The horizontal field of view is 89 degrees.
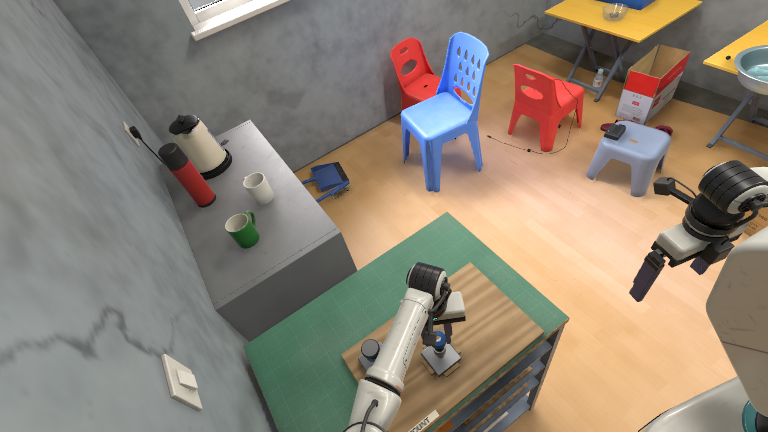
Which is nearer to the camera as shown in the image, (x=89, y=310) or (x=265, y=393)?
(x=89, y=310)

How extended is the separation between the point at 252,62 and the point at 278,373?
192.0cm

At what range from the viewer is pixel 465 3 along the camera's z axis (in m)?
2.956

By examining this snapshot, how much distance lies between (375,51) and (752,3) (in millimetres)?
2266

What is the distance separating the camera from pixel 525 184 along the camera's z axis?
2.469 metres

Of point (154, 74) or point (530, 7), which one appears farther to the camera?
point (530, 7)

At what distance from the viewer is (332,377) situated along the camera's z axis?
103.8 cm

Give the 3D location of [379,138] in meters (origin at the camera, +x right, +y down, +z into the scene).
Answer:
(-0.035, -0.601, 3.039)

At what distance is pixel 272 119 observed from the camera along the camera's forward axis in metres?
2.628

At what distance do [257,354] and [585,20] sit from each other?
277.0 cm

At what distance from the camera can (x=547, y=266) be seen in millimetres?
2074

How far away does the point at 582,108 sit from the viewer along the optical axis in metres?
2.603

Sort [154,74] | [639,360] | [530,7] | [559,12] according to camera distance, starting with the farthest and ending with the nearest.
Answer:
[530,7] → [559,12] → [154,74] → [639,360]

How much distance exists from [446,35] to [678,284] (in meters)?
2.269

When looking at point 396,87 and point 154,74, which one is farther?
point 396,87

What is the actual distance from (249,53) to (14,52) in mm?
1535

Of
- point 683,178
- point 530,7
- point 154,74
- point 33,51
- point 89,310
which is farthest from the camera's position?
point 530,7

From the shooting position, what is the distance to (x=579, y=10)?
8.718 ft

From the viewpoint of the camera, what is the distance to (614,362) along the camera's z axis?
5.634 feet

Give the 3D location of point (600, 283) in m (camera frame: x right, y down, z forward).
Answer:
(1.083, 0.338, 1.961)

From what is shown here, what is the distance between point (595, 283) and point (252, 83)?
7.363 feet

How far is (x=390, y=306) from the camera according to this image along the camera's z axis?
114.2 cm

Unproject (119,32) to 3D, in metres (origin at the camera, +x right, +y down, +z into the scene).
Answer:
(-1.293, -0.897, 1.917)
